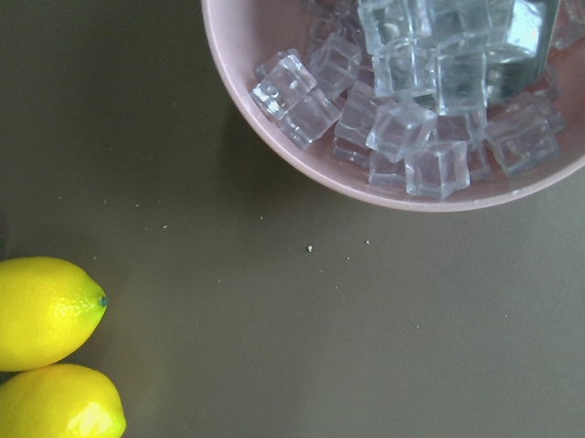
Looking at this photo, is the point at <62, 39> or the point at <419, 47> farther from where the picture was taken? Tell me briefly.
The point at <62, 39> sits farther back.

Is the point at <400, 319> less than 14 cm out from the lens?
no

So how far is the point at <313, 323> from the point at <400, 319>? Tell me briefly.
Somewhere around 5.7 cm.

